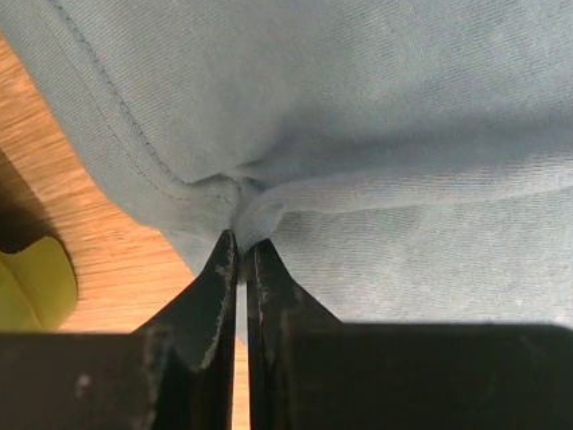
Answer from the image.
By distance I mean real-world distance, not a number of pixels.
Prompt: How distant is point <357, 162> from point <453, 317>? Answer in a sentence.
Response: Measured point to point, point <453, 317> and point <357, 162> are 5 cm apart.

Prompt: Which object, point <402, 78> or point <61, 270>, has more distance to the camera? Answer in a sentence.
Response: Out of point <402, 78> and point <61, 270>, the one further from the camera is point <61, 270>.

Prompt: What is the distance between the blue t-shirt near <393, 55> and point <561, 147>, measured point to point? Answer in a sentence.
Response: Measured in 3D, the distance from the blue t-shirt near <393, 55> to point <561, 147> is 4 cm.

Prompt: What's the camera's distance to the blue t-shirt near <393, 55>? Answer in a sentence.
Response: From the lens, the blue t-shirt near <393, 55> is about 11 cm away.

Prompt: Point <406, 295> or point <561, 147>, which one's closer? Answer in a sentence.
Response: In the depth comparison of point <561, 147> and point <406, 295>, the closer one is point <561, 147>.

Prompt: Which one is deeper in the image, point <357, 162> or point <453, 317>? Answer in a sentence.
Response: Of the two, point <453, 317> and point <357, 162>, the farther is point <453, 317>.

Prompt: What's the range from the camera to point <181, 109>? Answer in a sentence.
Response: In camera coordinates, point <181, 109> has a depth of 13 cm.

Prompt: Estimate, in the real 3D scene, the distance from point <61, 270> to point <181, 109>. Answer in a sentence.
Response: From point <61, 270> to point <181, 109> it is 9 cm.

